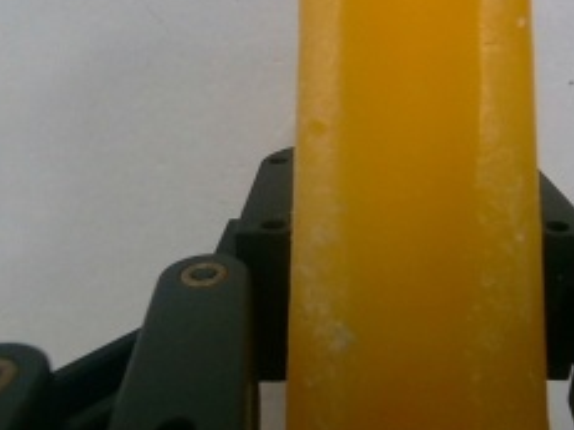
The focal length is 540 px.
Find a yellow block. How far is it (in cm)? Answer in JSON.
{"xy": [418, 416], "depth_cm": 6.8}
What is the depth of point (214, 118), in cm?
13.2
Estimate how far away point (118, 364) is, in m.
0.07
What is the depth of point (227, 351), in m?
0.06
